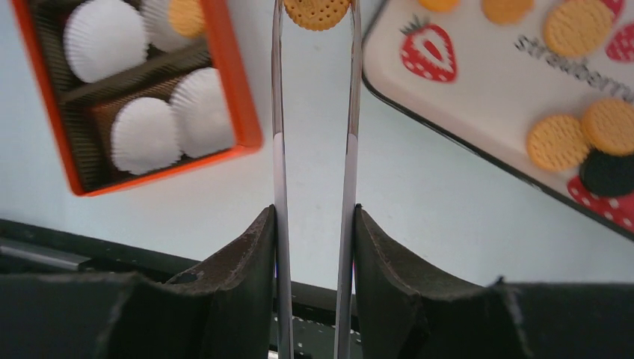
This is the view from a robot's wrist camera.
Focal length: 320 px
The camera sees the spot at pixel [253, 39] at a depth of 334 mm.
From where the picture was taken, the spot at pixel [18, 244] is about 430 mm away.
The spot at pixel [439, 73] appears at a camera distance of 299 mm.
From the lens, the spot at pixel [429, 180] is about 315 mm away.
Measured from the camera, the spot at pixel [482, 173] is 305 mm away.
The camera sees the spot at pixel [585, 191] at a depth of 282 mm.
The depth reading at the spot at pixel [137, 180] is 315 mm.
